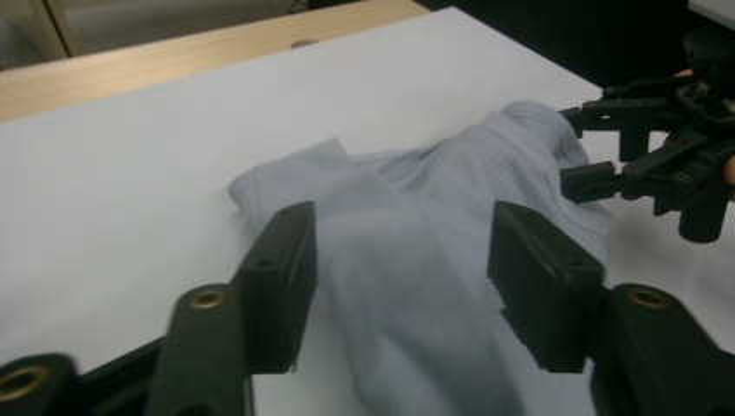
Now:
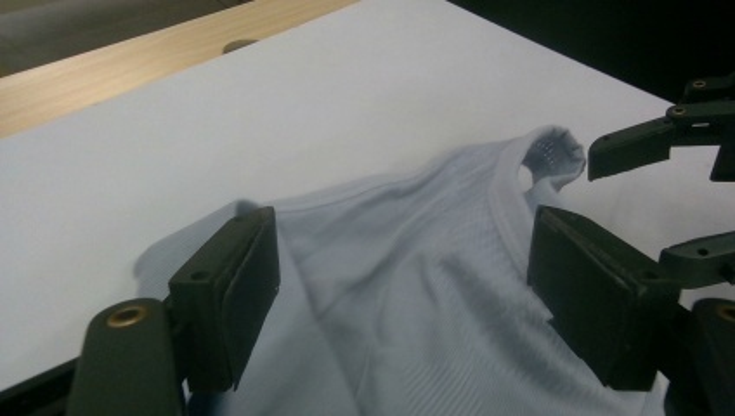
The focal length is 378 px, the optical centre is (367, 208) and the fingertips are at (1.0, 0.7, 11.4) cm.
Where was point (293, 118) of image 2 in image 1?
[346, 103]
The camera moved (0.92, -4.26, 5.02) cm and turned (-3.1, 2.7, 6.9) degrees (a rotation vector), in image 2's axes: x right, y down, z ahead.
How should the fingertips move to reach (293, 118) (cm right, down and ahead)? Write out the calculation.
Same point in image 1: (346, 103)
Lens distortion: small
With the camera's turn undone = (346, 103) rotated by (3.1, -2.7, -6.9) degrees = (314, 85)
Disparity in y = 85 − 118 = -33 px
Pixels from centre = 85 − 208 = -123 px
Depth = (focal length × move down − pixels from centre × move ahead) ÷ disparity = (378 × (-4.26) − (-123) × 5.02) ÷ (-33) = (-1610.28 − (-617.46)) ÷ (-33) = -992.82 ÷ (-33) = 30.1 cm
Right of the camera = (x − centre x) × depth ÷ focal length = (293 − 367) × 30.1 ÷ 378 = -5.9 cm
Down from the camera = (y − centre y) × depth ÷ focal length = (118 − 208) × 30.1 ÷ 378 = -7.2 cm
Offset = (right, down, depth) − fingertips = (-5.9, -7.2, 30.1) − (1.0, 0.7, 11.4) = (-6.9, -7.9, 18.7) cm
Would closing now pinch that exact spot? no
